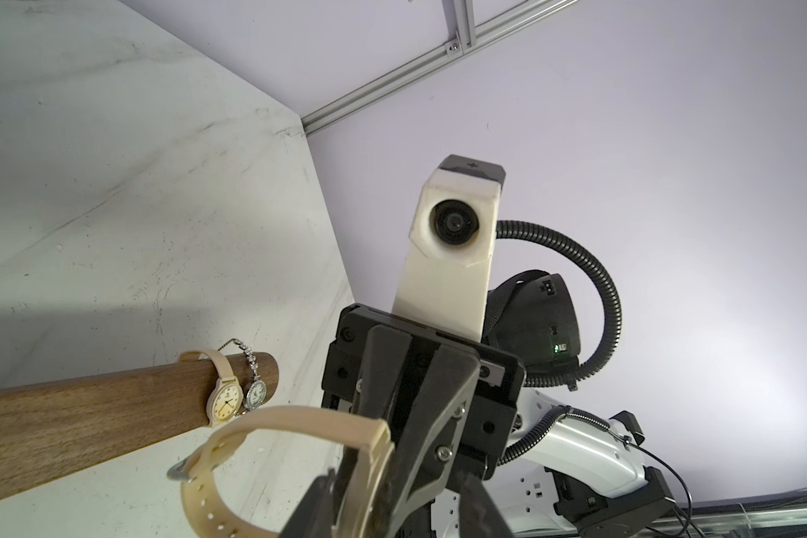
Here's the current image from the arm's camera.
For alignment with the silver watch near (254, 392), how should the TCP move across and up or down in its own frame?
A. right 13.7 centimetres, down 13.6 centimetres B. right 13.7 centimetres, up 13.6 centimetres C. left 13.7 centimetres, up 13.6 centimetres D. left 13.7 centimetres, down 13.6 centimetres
D
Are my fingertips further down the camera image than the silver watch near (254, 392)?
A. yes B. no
A
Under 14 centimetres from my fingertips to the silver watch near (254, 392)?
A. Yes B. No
B
